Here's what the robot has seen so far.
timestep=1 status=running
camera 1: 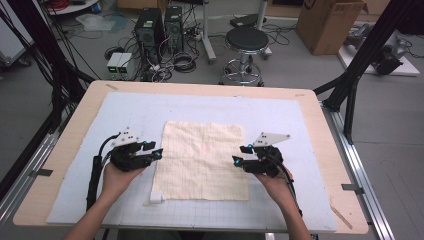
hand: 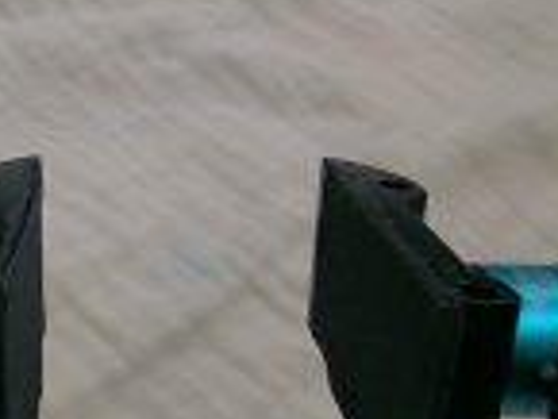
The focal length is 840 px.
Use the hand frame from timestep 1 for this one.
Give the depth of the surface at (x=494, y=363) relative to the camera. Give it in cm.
7.9 centimeters
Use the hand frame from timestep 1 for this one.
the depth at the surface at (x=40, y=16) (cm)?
23.7 centimeters
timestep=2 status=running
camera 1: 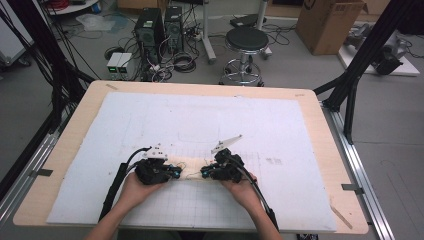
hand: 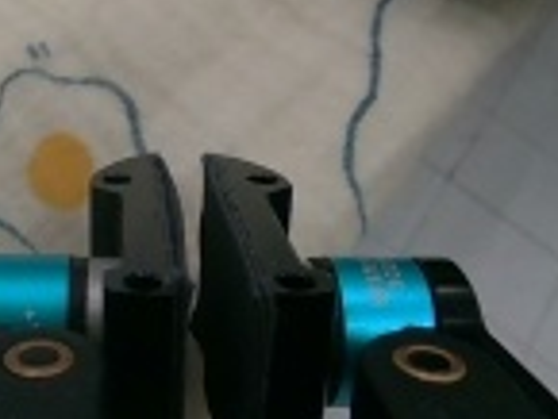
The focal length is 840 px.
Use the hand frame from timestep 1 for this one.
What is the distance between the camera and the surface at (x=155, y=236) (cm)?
19.8 centimeters
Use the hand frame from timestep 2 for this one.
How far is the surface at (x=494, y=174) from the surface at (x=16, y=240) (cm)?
9.6 centimeters
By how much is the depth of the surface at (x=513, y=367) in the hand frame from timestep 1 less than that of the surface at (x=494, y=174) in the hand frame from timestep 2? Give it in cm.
7.6 centimeters
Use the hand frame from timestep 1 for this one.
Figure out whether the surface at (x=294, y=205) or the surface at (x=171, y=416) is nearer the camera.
the surface at (x=171, y=416)
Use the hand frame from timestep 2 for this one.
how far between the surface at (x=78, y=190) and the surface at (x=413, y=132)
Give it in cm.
5.1 centimeters
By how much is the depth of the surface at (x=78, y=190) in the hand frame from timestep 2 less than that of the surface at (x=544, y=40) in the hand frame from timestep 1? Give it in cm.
19.6 centimeters
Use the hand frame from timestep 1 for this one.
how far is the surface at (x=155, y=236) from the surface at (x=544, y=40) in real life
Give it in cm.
15.9 centimeters
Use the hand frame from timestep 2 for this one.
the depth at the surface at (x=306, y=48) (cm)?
12.5 centimeters
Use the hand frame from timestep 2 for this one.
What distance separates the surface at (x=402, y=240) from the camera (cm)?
14.5 centimeters
